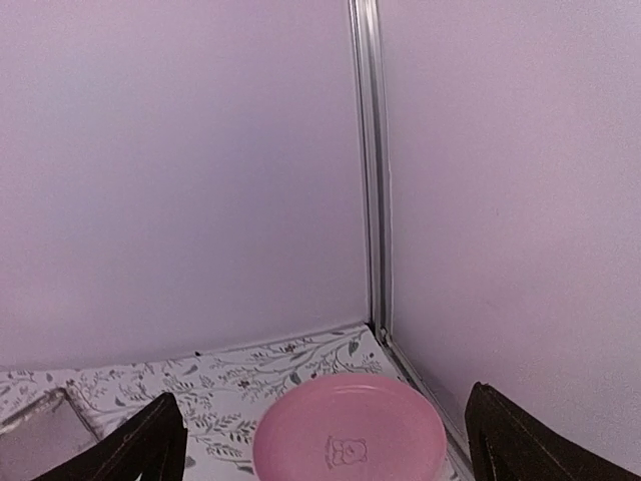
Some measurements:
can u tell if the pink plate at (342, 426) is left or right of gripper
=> right
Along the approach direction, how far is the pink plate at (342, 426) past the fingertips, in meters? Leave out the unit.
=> 0.16
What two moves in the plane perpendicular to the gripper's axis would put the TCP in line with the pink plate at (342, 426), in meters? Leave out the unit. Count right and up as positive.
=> (0.02, -0.25)
